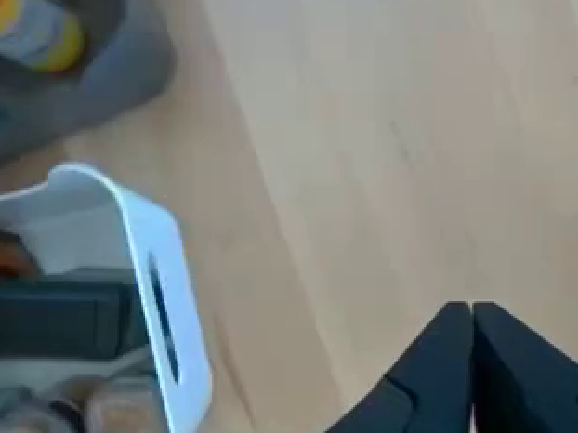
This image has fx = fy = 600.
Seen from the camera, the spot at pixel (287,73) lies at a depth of 327 mm.
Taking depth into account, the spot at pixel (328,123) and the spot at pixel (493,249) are 111 mm apart.
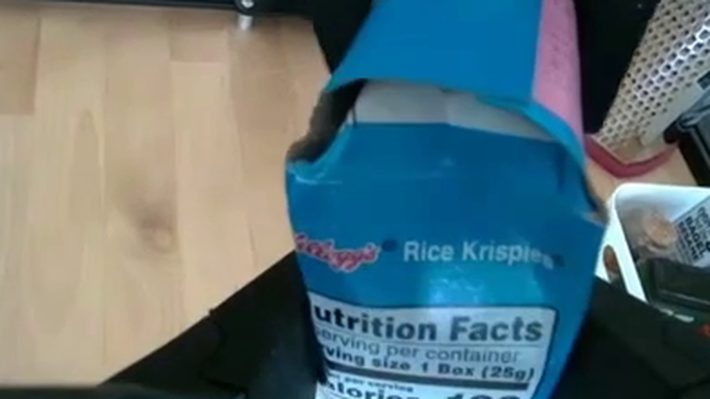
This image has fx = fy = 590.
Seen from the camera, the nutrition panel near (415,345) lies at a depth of 78 mm.
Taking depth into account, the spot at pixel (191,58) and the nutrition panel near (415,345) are 435 mm apart.
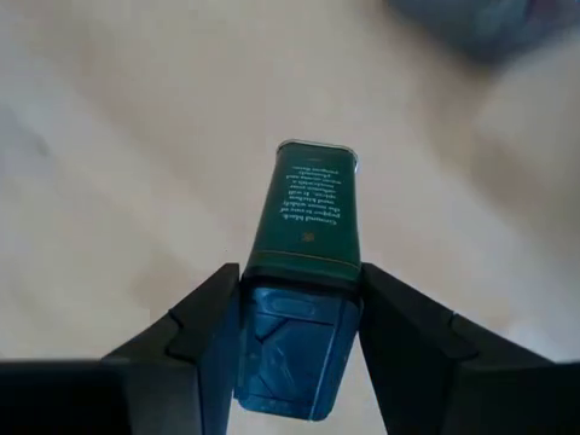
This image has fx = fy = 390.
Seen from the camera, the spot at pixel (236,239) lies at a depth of 299 mm.
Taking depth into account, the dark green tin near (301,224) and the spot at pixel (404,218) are 218 mm apart.
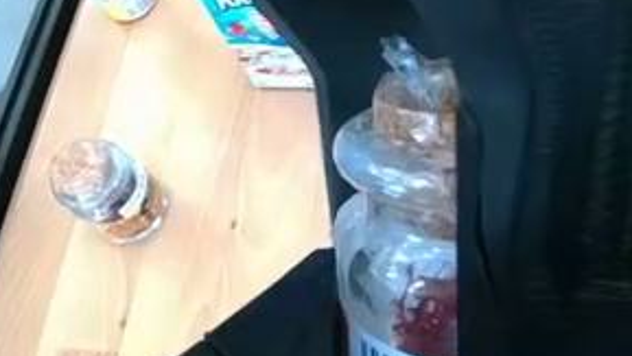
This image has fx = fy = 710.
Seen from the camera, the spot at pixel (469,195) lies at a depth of 61 mm.
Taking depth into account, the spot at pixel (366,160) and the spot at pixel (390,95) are 8 mm apart.
